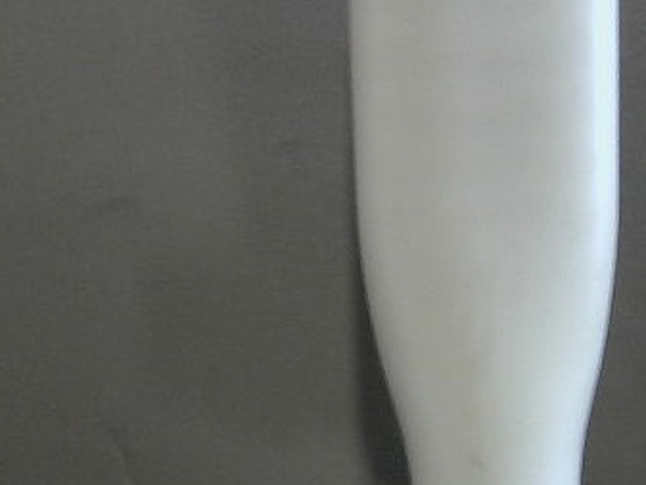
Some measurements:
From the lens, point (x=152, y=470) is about 23.6 centimetres away.
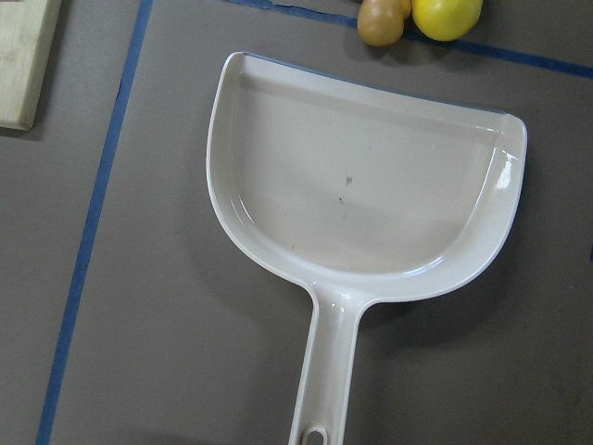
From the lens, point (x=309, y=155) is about 33.9 centimetres away.
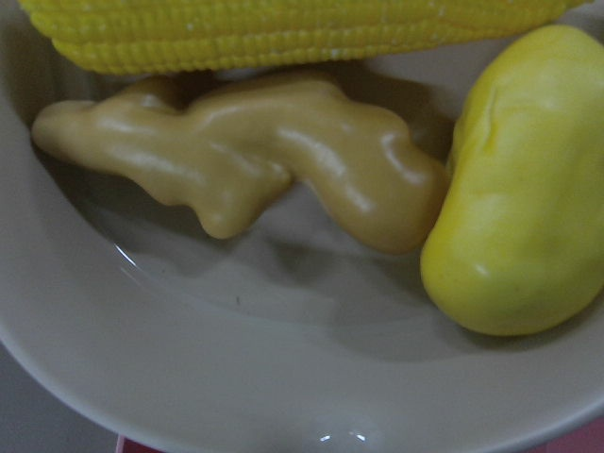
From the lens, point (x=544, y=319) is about 12.0 centimetres away.
